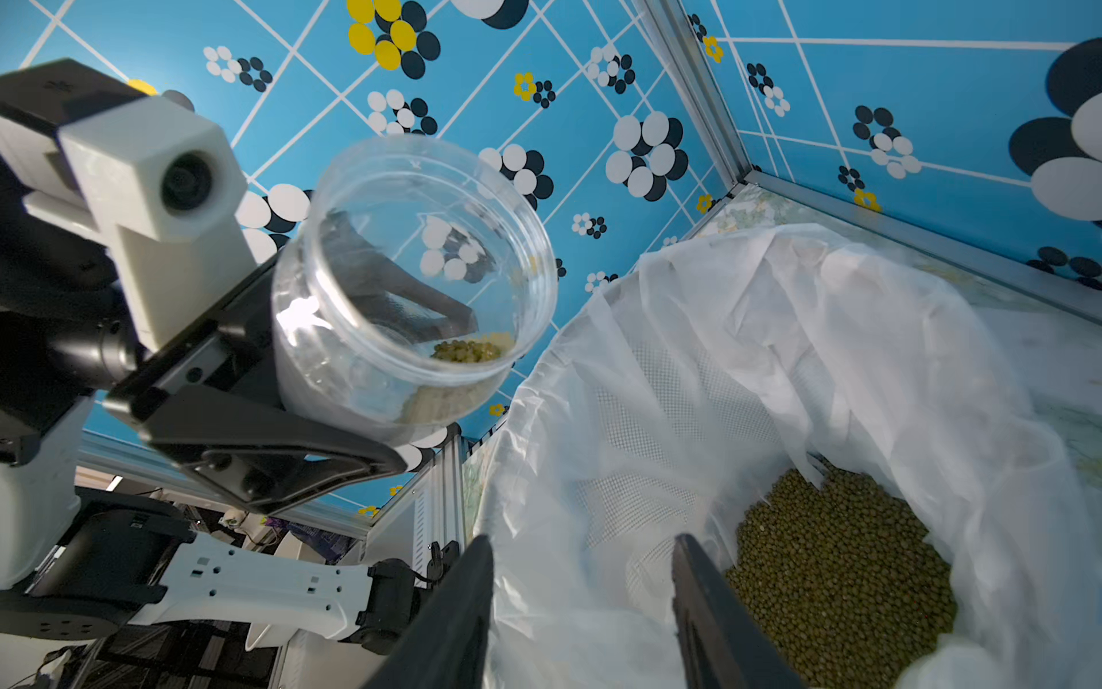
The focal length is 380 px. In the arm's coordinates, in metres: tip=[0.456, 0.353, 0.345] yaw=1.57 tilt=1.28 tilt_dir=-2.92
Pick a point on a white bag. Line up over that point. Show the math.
White bag: pixel (774, 358)
Spot straight below the gripper: (821, 665)
Error right in the picture ≈ 0.054 m (measured in the arm's xy plane; from this camera angle, the point appears left of the landing spot)
Error up in the picture ≈ 0.128 m
Picture right, in the arm's axes = (cos(yaw), sin(yaw)) = (cos(1.57), sin(1.57)) = (0.001, 1.000)
Picture up, in the arm's axes = (-sin(yaw), cos(yaw)) = (-1.000, 0.001)
Move = error right * picture right + error up * picture up = 0.054 * (0.001, 1.000) + 0.128 * (-1.000, 0.001) = (-0.128, 0.054) m
Target = tip + move = (0.456, 0.353) + (-0.128, 0.054) = (0.328, 0.407) m
Distance to move = sqrt((-0.128)^2 + 0.054^2) = 0.139 m
Lined up to begin with (within 0.02 m)? 0.139 >= 0.02, so no
